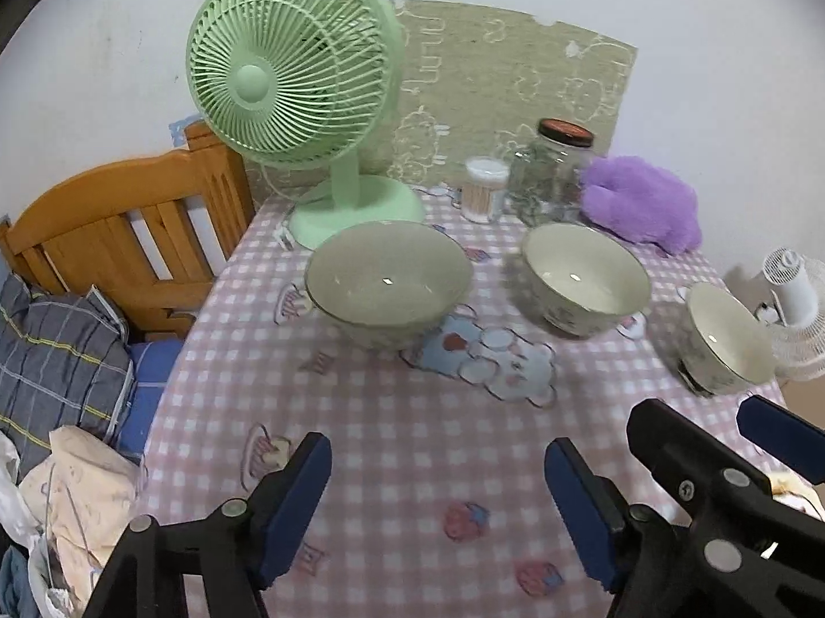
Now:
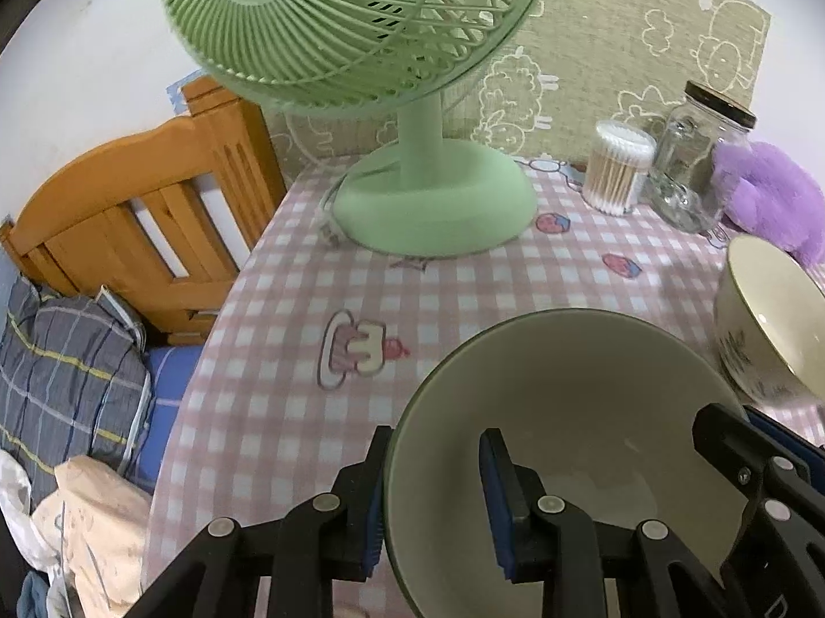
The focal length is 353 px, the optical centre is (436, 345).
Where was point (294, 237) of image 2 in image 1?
[262, 242]
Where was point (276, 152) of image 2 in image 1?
[249, 182]
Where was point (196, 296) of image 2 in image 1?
[176, 295]
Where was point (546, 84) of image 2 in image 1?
[440, 132]
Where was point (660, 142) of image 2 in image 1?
[512, 168]
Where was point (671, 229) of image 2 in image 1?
[528, 229]
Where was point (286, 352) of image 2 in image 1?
[256, 307]
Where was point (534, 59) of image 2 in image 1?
[431, 113]
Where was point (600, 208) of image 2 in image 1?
[471, 218]
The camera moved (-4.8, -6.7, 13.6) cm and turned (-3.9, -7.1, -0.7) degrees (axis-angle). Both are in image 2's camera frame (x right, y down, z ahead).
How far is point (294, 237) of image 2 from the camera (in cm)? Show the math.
Match in image 1: (262, 242)
Lens distortion: too large to triangulate
Estimated depth ≈ 26.3 cm
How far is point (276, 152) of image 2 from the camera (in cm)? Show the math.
Match in image 1: (249, 182)
Lens distortion: too large to triangulate
Estimated depth ≈ 34.3 cm
